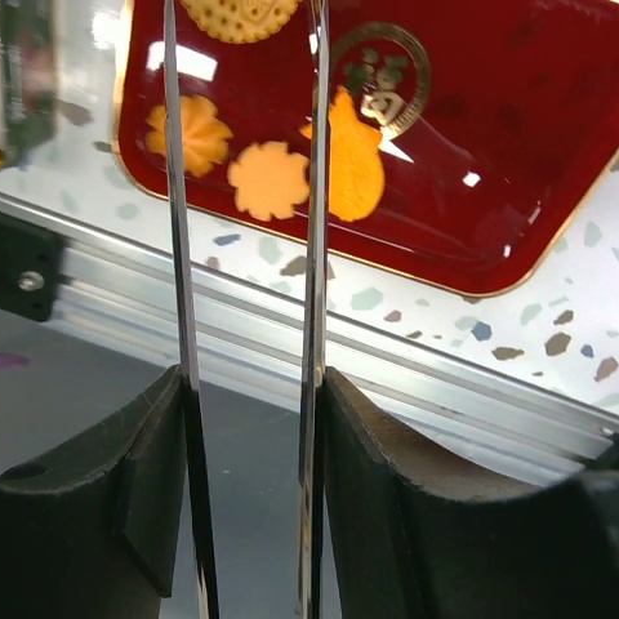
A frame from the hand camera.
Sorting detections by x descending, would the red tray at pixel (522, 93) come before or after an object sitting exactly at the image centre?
Before

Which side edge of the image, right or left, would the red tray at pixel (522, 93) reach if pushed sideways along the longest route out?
Left

